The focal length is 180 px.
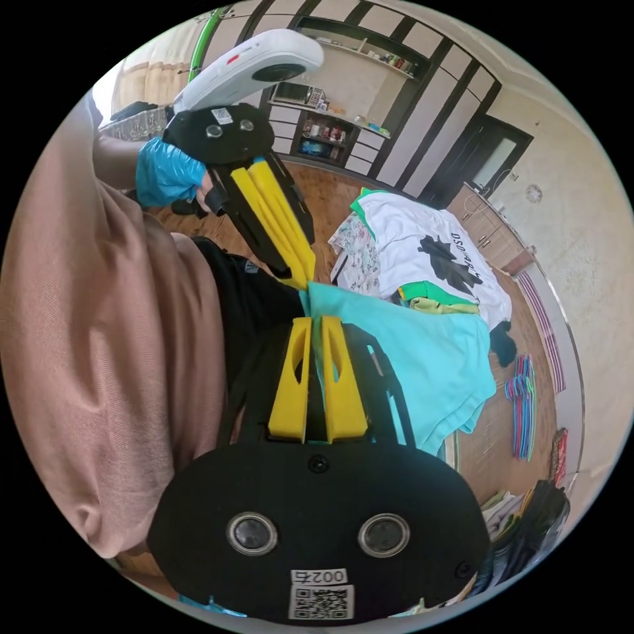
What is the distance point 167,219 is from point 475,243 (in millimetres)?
3227

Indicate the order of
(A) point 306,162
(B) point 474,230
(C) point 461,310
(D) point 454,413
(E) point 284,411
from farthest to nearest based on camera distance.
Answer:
(A) point 306,162 > (B) point 474,230 > (C) point 461,310 > (D) point 454,413 > (E) point 284,411

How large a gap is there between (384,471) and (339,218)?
2.044 meters

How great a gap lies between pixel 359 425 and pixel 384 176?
3647 millimetres

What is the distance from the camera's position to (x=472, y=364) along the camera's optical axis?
1.450 feet

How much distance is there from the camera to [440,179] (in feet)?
7.559

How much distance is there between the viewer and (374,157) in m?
2.201

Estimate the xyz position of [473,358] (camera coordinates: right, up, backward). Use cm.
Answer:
(48.8, -12.4, -45.3)

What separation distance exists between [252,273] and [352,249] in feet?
2.413

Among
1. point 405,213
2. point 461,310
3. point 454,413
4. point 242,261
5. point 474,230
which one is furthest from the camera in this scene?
point 474,230

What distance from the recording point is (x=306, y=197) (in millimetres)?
1783

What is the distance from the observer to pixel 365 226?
2.478ft

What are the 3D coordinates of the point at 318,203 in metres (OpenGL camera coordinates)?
(-0.002, 1.265, -1.791)

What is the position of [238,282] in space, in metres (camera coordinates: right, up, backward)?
(-0.104, 0.047, -0.221)

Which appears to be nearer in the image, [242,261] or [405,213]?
[242,261]

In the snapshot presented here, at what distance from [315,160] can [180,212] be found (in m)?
2.274

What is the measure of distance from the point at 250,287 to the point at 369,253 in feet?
2.052

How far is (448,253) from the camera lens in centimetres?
60.0

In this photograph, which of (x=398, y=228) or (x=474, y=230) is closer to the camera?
(x=398, y=228)

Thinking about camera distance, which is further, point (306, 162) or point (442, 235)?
point (306, 162)

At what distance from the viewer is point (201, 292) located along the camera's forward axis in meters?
0.170

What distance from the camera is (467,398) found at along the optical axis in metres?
0.384

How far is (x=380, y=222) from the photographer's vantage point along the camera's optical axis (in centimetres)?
65.1
